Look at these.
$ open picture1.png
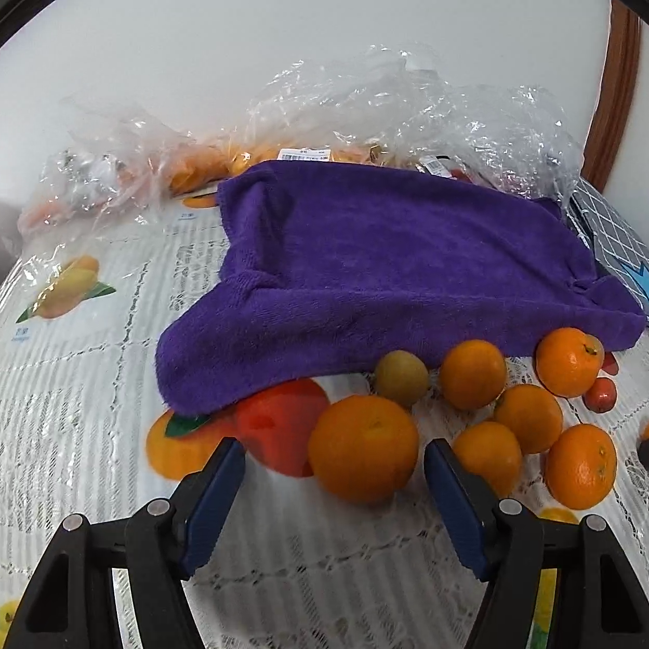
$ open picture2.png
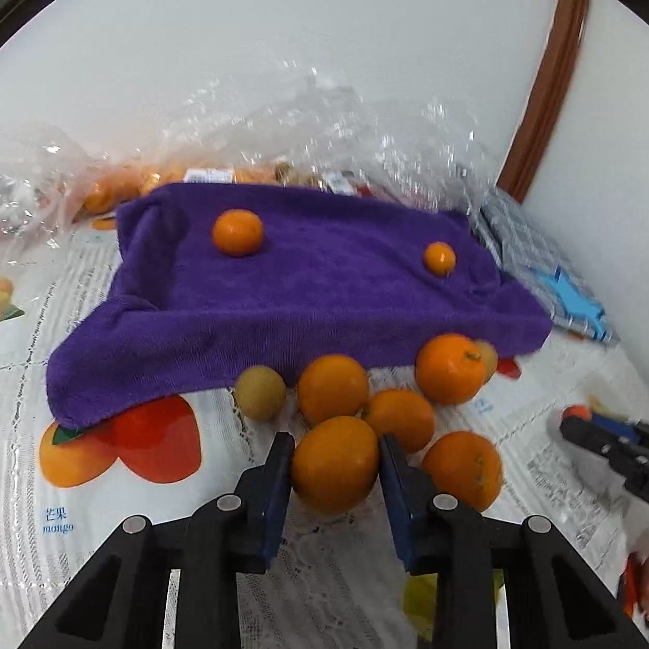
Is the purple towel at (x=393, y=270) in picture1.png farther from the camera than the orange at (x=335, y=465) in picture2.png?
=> Yes
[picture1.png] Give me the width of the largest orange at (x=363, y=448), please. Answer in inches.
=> 1.5
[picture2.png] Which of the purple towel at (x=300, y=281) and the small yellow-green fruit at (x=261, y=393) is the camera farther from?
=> purple towel
